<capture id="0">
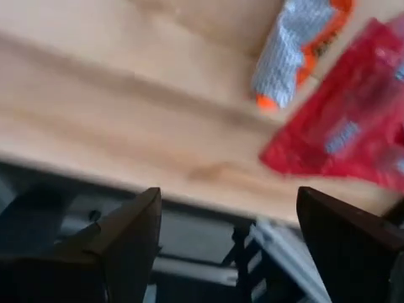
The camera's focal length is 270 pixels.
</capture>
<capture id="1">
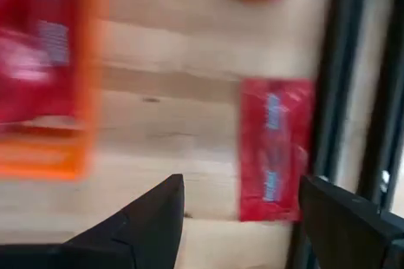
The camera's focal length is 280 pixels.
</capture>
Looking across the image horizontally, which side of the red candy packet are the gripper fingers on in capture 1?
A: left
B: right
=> A
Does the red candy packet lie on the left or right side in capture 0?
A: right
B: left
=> A
